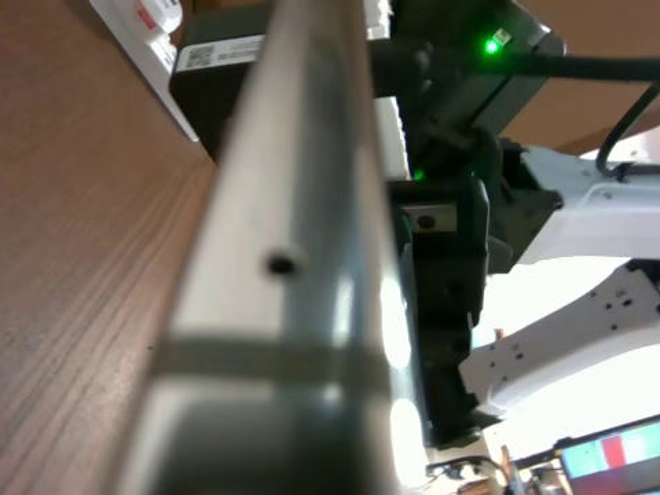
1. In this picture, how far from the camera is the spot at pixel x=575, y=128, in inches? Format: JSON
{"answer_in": 32.2}
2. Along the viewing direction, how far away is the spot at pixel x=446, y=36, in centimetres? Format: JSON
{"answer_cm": 17.7}
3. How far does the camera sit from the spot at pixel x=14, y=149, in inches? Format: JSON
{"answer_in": 10.3}
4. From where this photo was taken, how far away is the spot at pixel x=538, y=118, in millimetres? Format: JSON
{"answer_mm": 794}
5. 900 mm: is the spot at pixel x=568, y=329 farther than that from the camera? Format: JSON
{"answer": false}
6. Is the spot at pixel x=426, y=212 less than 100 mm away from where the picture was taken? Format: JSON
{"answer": false}
